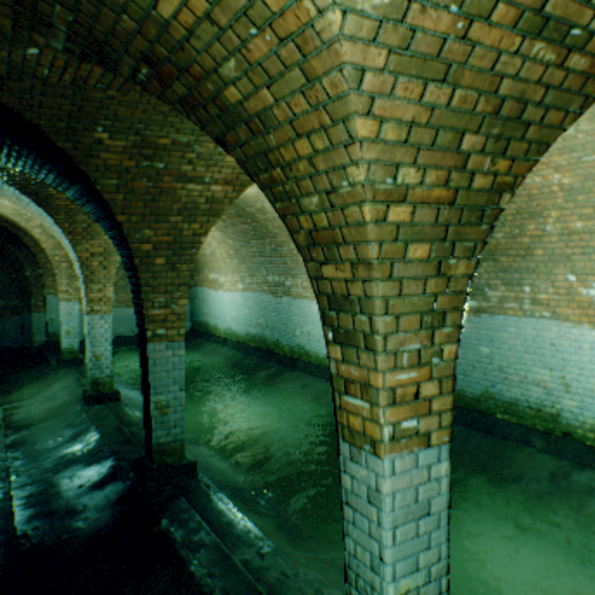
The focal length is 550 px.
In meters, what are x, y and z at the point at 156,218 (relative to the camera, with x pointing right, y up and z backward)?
(-1.64, 0.96, -6.84)

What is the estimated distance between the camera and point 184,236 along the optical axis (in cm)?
712

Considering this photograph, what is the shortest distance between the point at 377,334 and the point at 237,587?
3.39 metres

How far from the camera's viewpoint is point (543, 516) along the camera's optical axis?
6.49m

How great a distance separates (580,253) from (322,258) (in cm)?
534

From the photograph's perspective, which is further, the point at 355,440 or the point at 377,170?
the point at 355,440

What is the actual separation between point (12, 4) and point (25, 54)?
1153 millimetres

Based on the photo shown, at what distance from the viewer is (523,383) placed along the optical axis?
8088mm

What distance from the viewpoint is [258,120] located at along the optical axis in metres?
2.77

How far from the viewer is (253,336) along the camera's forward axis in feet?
56.6

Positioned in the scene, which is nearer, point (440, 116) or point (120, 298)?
point (440, 116)

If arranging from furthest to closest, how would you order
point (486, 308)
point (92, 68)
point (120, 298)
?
1. point (120, 298)
2. point (486, 308)
3. point (92, 68)

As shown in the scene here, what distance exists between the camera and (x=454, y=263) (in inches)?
111

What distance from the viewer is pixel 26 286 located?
20.1 m

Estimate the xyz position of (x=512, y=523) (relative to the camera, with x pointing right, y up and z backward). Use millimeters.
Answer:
(2646, -2740, -6604)

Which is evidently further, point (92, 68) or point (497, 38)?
point (92, 68)

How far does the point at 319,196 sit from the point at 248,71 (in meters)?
0.66

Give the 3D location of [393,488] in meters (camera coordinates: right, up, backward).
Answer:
(0.51, -0.98, -2.85)

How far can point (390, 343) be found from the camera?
273cm

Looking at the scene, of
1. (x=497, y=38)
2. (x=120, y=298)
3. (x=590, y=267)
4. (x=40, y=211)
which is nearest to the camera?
(x=497, y=38)

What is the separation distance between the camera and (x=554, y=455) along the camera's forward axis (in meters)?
7.47

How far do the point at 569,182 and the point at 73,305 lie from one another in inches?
542

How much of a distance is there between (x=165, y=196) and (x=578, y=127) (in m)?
4.73
